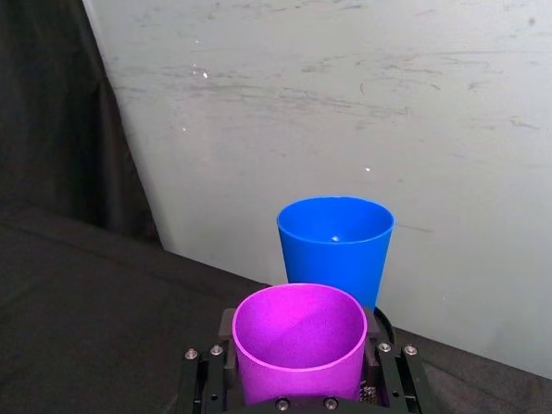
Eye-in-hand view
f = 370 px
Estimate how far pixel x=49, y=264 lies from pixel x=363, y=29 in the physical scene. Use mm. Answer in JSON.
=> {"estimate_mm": 532}
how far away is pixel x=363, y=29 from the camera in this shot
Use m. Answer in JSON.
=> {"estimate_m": 0.489}
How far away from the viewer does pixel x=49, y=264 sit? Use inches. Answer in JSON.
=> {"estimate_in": 19.2}
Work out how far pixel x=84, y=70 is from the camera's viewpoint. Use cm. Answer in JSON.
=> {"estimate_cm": 74.8}
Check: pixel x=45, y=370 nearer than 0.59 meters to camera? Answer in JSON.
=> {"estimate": true}
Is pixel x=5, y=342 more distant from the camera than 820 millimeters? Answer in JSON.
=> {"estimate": false}
